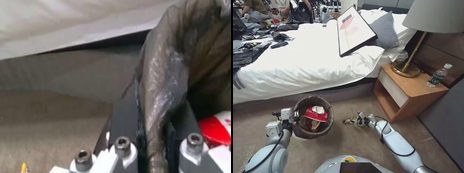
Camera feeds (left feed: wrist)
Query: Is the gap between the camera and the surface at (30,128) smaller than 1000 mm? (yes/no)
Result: yes
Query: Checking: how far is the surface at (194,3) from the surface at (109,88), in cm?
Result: 49.2 cm
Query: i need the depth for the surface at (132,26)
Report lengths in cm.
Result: 40.4 cm
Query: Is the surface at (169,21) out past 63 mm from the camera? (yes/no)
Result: yes
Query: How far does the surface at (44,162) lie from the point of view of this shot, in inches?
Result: 24.8 in
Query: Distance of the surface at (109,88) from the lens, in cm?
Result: 62.9 cm
